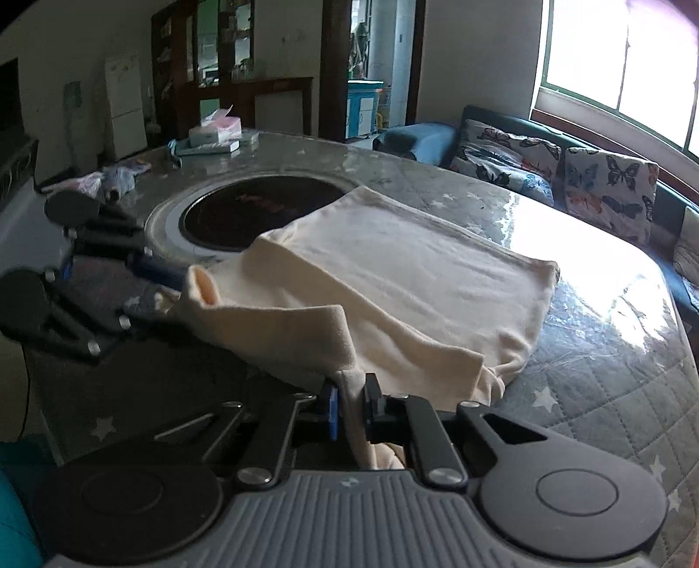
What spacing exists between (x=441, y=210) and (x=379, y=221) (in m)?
0.11

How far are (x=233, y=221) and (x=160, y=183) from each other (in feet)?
0.85

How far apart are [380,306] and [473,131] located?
1.84 metres

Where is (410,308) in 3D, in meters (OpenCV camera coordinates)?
(0.048, 0.003, 0.256)

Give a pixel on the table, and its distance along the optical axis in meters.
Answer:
(590, 393), 0.199 meters

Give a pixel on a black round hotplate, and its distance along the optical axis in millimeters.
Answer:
[245, 219], 388 millimeters

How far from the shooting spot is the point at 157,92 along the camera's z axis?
3190 millimetres

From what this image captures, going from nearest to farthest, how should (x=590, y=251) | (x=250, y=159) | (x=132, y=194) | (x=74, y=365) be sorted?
(x=74, y=365) < (x=590, y=251) < (x=132, y=194) < (x=250, y=159)

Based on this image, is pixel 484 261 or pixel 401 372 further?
pixel 484 261

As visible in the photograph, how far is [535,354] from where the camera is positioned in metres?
0.23

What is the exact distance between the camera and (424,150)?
4.594ft

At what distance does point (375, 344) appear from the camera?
0.700 feet

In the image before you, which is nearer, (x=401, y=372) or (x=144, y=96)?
(x=401, y=372)

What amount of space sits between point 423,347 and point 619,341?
229 mm

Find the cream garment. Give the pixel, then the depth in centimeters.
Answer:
[406,271], 29.6 centimeters

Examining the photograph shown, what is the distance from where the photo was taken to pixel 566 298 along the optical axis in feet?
0.95

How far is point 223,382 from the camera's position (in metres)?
0.20

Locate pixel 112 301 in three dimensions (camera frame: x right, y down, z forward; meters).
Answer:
(-0.230, -0.003, 0.254)

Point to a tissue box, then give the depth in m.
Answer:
(214, 129), 0.631 m

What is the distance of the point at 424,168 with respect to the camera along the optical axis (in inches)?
22.41

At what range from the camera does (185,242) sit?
0.34 meters
